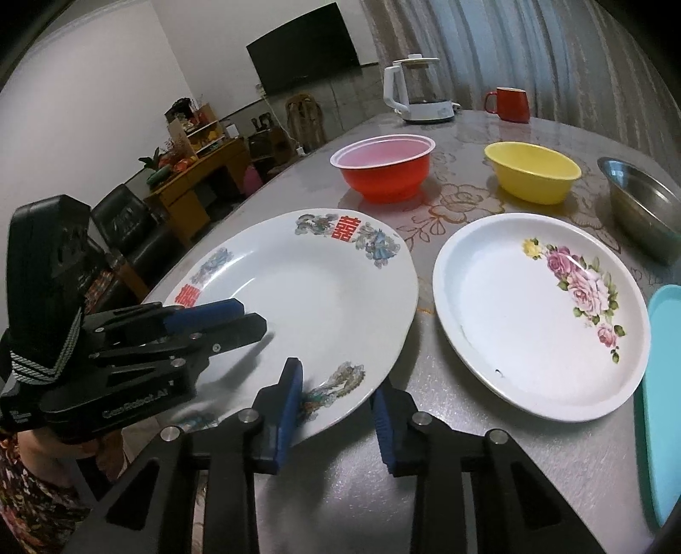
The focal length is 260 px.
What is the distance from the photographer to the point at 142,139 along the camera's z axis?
6.162 feet

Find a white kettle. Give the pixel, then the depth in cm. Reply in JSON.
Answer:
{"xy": [419, 90], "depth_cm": 43.2}

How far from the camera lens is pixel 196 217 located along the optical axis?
7.381 ft

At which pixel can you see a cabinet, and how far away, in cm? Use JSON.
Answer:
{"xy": [192, 179], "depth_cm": 209.1}

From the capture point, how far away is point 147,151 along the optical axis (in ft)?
6.496

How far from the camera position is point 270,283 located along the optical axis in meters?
0.198

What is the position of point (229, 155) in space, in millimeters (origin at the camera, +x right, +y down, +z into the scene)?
(-1137, -1524, 2334)

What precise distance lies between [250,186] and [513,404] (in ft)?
9.305

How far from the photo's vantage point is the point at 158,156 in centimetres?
197.4

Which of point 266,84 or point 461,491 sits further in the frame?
point 266,84

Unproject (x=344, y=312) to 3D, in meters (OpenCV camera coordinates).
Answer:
(0.005, 0.008, 0.154)

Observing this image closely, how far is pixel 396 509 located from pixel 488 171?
37.2 centimetres

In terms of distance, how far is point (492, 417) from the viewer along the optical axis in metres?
0.106

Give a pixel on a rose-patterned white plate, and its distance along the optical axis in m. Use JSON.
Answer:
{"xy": [541, 315], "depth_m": 0.126}

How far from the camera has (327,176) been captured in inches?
15.12

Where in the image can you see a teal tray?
(664, 405)

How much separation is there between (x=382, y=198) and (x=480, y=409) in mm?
223

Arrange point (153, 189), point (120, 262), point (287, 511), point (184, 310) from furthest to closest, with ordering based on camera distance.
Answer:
point (153, 189) > point (120, 262) > point (184, 310) > point (287, 511)

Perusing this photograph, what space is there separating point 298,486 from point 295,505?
0.037 ft

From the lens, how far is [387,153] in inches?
11.22

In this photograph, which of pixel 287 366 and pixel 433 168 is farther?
pixel 433 168

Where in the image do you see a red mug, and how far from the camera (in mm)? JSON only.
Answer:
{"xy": [511, 105], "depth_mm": 388}
